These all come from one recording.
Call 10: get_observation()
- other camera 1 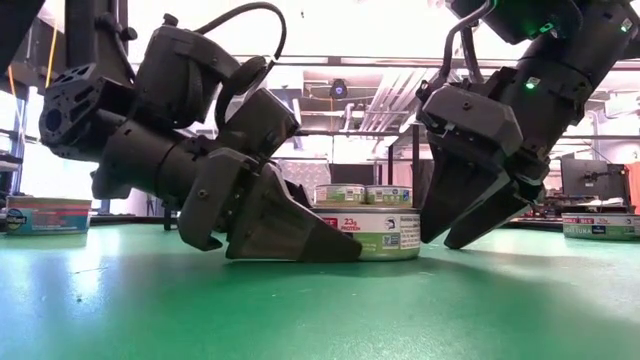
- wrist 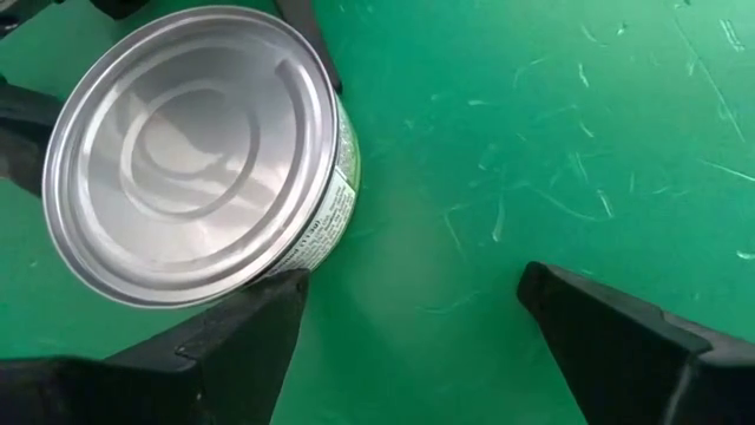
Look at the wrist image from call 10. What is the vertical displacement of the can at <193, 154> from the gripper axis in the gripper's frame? Up: 33 millimetres.
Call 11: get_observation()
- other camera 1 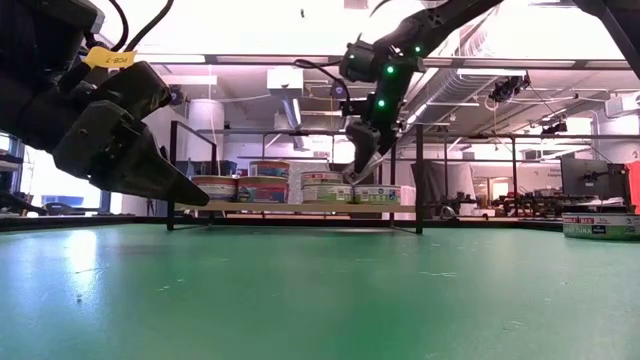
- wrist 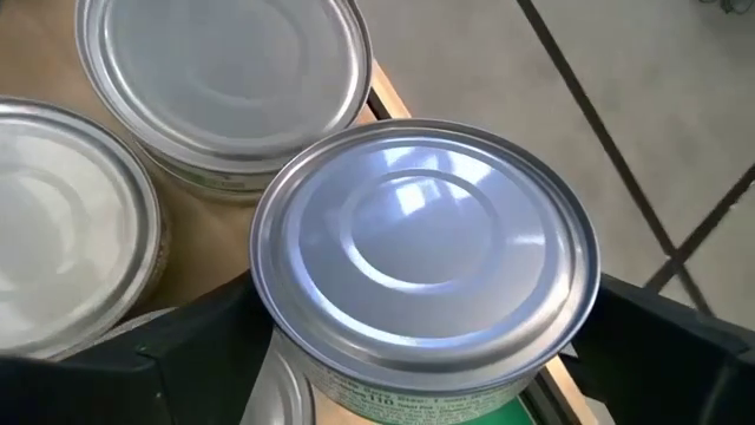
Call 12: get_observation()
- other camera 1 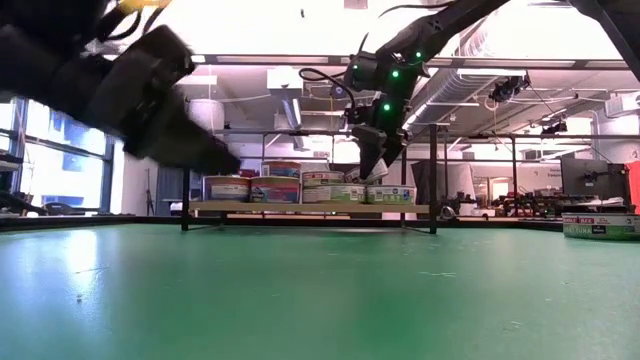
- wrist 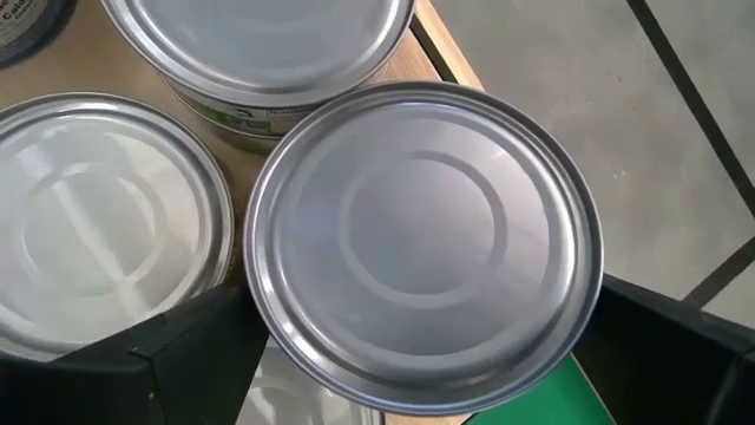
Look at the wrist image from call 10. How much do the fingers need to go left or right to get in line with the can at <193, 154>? Left: 64 millimetres.
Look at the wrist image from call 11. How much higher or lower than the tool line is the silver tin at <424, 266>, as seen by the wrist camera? Up: 13 millimetres.
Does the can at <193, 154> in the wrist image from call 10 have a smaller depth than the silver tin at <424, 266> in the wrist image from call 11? No.
